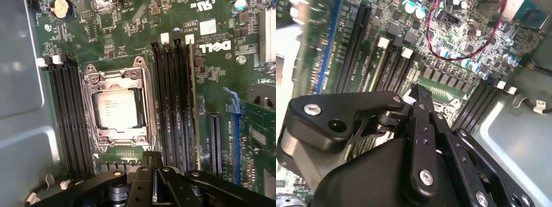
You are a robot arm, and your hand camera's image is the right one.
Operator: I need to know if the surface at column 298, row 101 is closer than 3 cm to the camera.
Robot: no
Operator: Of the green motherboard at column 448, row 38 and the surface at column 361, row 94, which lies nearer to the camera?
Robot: the surface at column 361, row 94
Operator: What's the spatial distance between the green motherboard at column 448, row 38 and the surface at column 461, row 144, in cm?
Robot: ~10.6 cm
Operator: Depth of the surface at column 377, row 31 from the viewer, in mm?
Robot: ~140 mm
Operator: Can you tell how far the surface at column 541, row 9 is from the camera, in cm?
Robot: ~15.2 cm
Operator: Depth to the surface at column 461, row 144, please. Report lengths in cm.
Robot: ~9.4 cm
